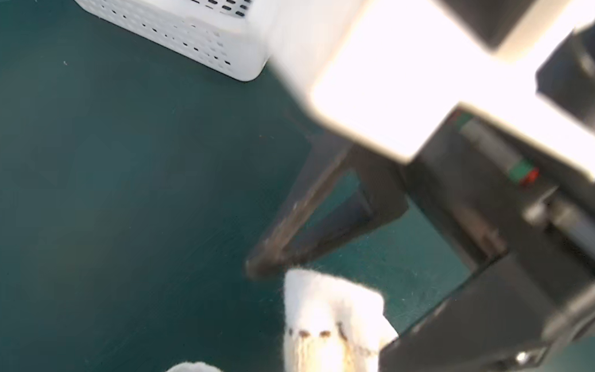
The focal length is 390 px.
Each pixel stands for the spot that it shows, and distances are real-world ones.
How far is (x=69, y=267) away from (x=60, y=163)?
8.5cm

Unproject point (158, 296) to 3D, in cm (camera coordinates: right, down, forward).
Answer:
(-10.5, 7.9, 29.3)

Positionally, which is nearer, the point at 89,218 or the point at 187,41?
the point at 89,218

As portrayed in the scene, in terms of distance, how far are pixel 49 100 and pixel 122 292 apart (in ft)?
0.580

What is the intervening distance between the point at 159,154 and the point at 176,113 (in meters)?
0.040

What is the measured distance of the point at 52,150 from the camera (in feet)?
1.080

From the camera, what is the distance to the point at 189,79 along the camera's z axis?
0.367m

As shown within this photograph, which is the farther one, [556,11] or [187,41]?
[187,41]

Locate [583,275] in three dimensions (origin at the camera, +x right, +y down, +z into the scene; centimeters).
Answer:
(7.5, 2.2, 9.8)

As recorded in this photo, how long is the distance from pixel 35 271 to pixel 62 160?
0.283ft

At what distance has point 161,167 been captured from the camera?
0.332m

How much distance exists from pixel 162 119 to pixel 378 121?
1.051 ft

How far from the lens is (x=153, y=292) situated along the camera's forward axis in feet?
0.964

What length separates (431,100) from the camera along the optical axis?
63mm

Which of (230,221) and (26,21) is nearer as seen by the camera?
(230,221)

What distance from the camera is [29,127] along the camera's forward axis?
335mm

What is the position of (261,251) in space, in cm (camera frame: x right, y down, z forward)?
(-1.4, 2.4, 14.9)

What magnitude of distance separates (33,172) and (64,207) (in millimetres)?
40

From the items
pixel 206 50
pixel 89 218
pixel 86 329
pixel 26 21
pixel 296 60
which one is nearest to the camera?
pixel 296 60

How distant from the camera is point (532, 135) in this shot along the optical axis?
85 mm

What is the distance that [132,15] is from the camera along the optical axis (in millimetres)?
334

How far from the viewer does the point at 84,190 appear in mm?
319

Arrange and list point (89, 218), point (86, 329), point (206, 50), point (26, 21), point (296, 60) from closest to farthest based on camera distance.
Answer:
point (296, 60)
point (86, 329)
point (89, 218)
point (206, 50)
point (26, 21)
